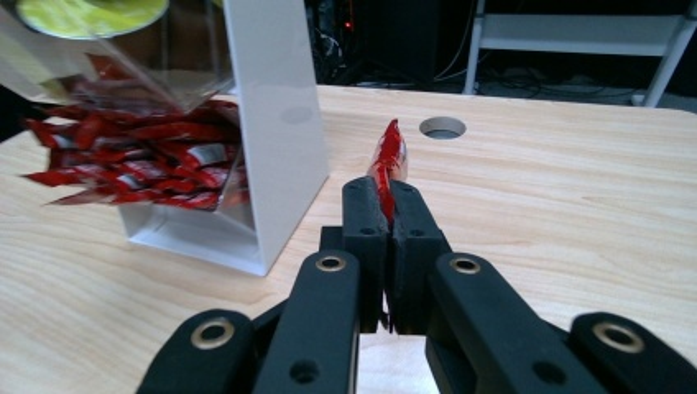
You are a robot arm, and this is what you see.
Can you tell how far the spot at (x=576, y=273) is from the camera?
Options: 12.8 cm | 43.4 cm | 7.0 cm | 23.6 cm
23.6 cm
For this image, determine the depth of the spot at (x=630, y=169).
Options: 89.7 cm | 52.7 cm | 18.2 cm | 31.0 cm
31.0 cm
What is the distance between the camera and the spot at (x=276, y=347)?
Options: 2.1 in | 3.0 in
2.1 in
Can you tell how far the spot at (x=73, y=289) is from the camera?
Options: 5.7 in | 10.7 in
10.7 in
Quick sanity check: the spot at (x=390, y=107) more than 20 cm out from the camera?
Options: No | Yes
Yes
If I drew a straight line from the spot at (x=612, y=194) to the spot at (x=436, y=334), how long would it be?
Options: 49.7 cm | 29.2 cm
29.2 cm
